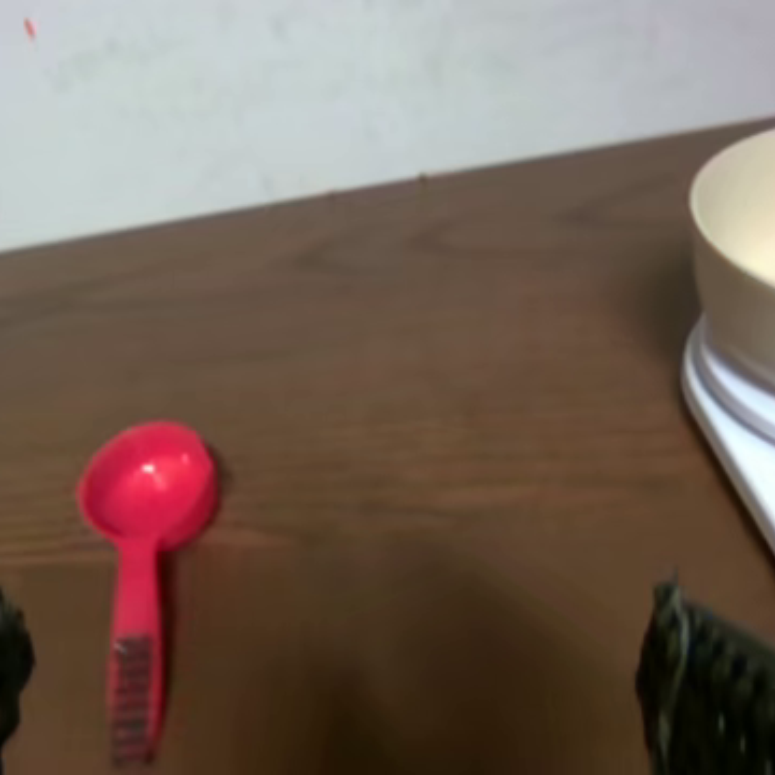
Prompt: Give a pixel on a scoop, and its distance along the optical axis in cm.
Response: 141,571, 31cm

